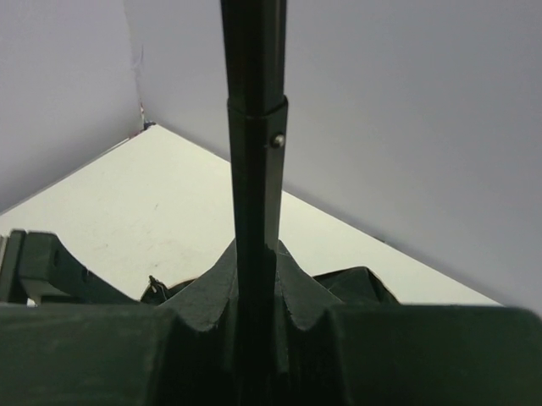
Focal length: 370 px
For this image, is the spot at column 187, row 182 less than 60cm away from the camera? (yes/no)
no

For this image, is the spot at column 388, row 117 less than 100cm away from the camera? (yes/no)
yes

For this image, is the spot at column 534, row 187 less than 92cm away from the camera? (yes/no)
yes

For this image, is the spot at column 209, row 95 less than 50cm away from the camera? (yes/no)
no

